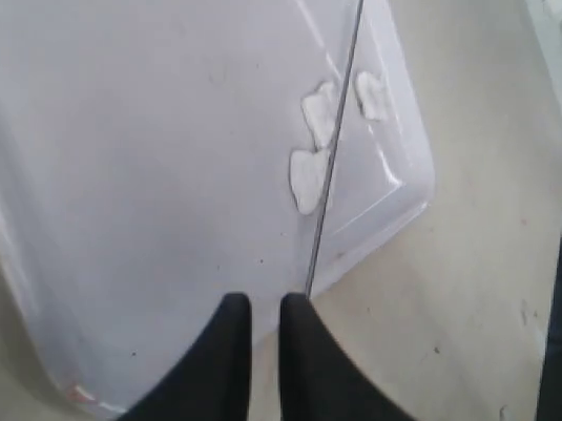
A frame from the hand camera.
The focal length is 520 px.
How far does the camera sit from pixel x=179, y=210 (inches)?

7.1 in

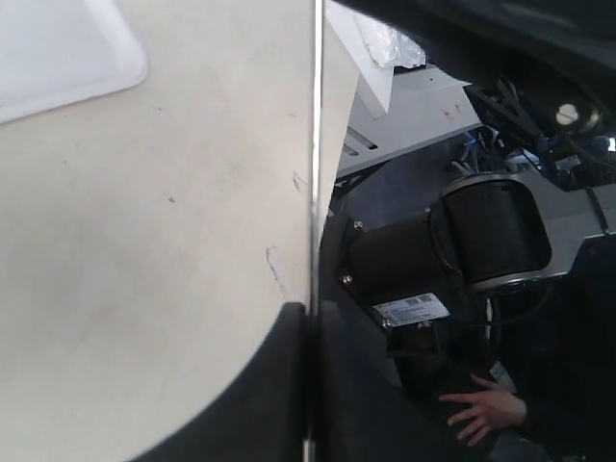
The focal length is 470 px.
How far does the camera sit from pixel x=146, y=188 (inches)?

12.2 in

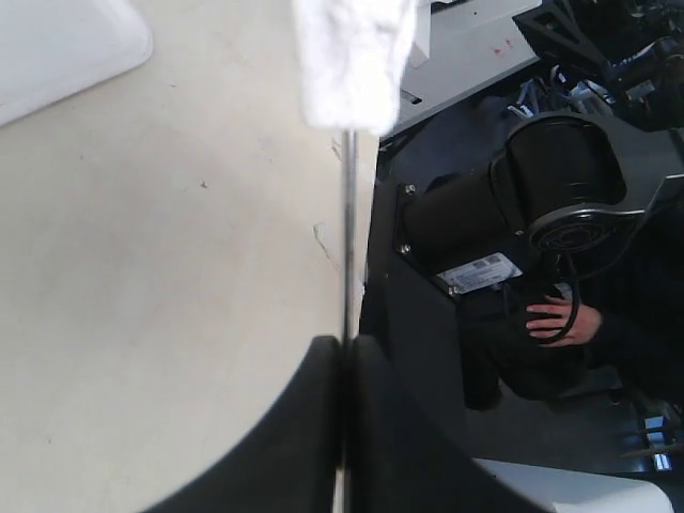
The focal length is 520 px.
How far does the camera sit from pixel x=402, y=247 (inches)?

16.7 in

